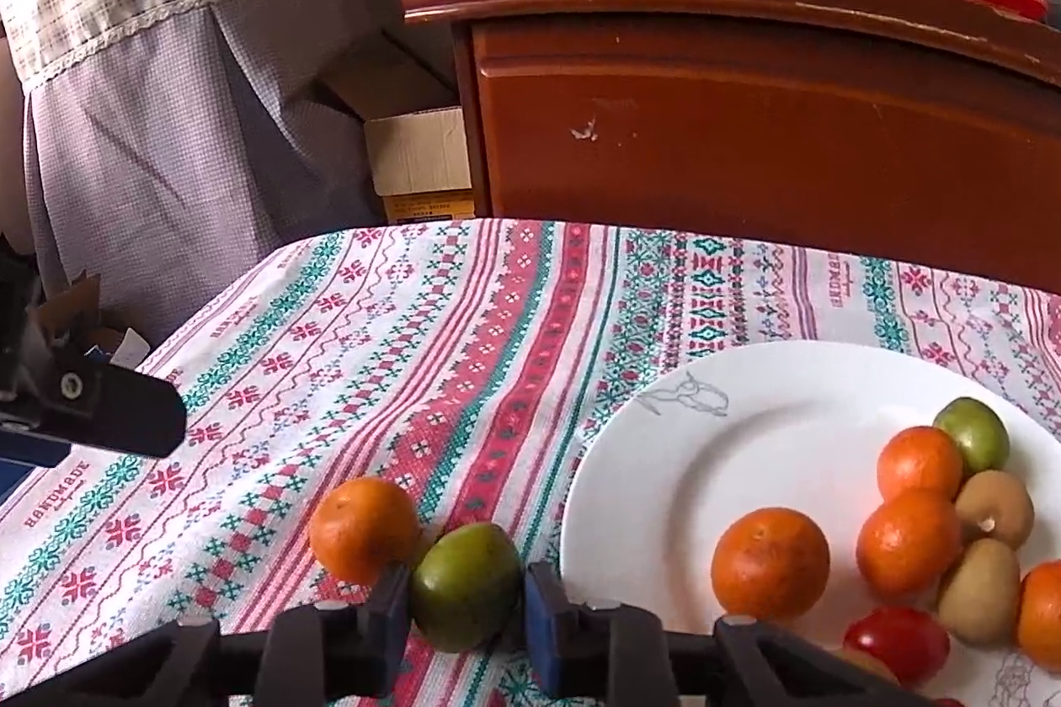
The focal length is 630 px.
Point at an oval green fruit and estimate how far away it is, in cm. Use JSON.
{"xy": [470, 576], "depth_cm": 13.4}
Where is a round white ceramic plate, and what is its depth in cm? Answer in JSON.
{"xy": [736, 432], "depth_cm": 20.0}
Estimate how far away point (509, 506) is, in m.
0.198
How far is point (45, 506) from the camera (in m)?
0.223
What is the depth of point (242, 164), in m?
0.456
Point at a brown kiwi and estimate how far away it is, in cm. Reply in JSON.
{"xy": [979, 592], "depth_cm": 11.8}
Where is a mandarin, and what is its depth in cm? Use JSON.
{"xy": [362, 527], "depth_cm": 17.0}
